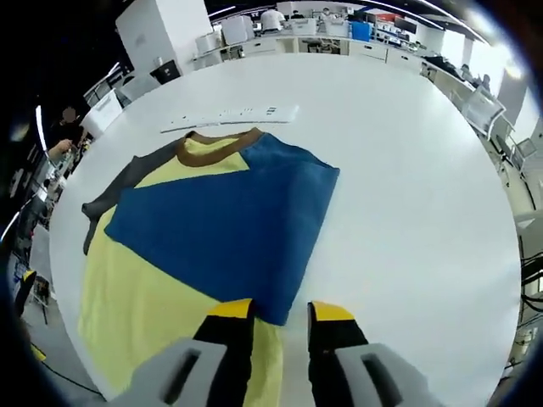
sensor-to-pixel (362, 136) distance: 0.201 m
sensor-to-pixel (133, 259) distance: 0.161 m
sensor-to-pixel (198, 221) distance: 0.167 m
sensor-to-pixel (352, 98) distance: 0.256 m
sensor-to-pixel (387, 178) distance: 0.166 m
